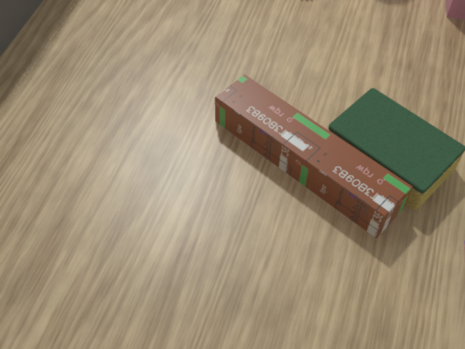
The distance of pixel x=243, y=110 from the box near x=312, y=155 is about 8.2 centimeters.
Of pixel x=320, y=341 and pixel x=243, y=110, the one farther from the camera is pixel x=243, y=110.
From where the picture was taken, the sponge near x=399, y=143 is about 58.5 centimeters away.
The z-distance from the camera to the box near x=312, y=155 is 57.2 centimeters.
